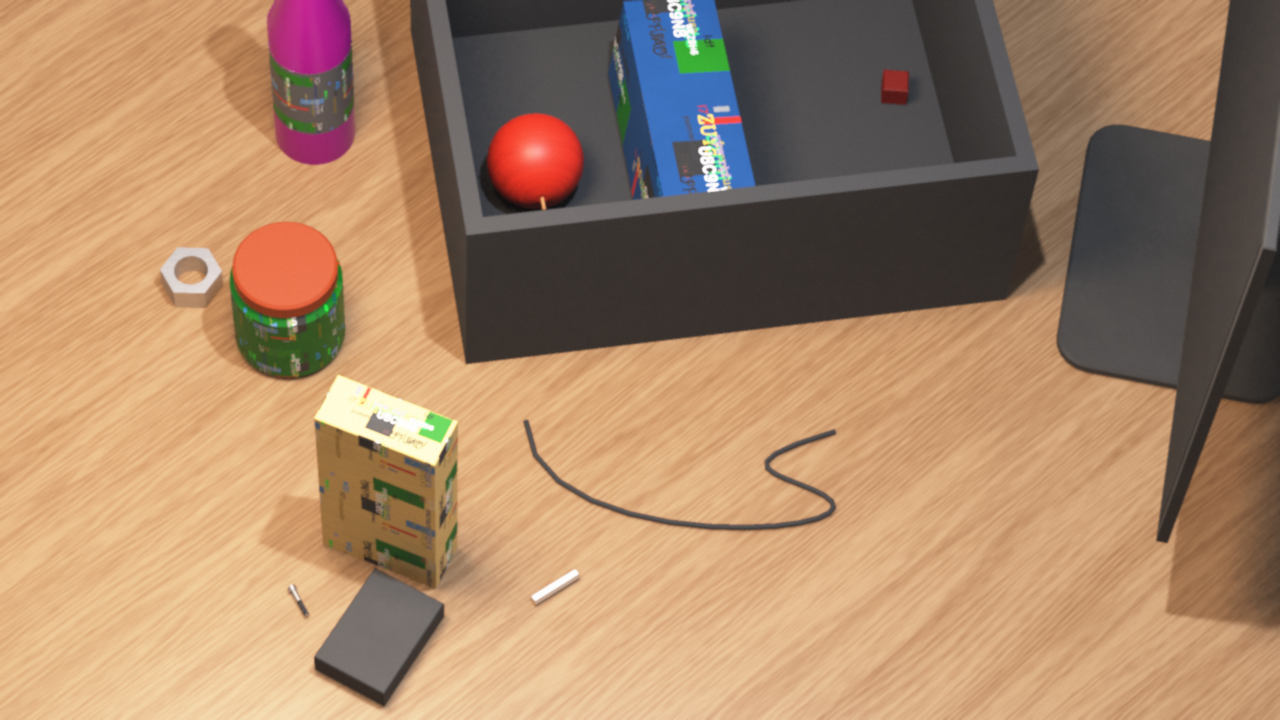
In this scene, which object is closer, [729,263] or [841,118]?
[729,263]

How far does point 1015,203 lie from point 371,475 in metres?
0.498

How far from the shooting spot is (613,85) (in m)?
2.609

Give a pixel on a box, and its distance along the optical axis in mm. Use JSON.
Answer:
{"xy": [676, 100], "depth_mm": 2511}

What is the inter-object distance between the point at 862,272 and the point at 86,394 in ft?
1.838

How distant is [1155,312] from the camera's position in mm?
2537

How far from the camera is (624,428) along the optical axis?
247.7 cm

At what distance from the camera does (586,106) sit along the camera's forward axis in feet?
8.586

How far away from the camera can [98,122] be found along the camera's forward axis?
2.593 meters

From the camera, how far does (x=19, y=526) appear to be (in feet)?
7.920

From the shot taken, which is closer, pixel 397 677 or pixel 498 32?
pixel 397 677

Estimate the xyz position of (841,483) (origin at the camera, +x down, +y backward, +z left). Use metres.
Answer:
(0.088, -2.462, -0.143)

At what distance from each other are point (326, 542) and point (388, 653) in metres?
0.105

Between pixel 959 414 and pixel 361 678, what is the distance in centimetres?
47.8

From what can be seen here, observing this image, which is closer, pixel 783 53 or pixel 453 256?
pixel 453 256

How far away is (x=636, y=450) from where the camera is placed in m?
2.468

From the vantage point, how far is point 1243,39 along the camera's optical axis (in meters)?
2.398

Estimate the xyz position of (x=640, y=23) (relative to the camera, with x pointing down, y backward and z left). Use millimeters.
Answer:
(-247, -2543, 0)
